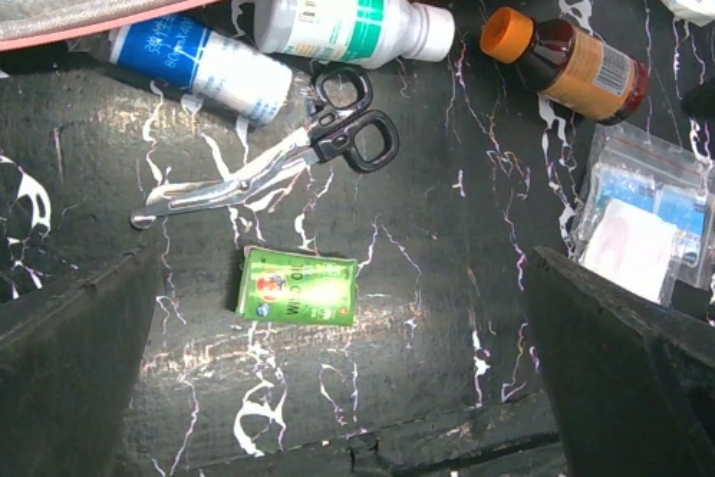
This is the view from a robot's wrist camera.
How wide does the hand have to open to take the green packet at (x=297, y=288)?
About 3.3 cm.
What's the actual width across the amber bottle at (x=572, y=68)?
Probably around 4.0 cm.
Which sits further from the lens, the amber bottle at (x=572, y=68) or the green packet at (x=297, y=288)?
It's the amber bottle.
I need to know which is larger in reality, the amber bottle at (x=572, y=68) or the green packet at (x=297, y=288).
The amber bottle is bigger.
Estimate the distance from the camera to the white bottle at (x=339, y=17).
I'd say 29.6 cm.
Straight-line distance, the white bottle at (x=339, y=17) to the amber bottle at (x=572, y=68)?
I get 14.2 cm.
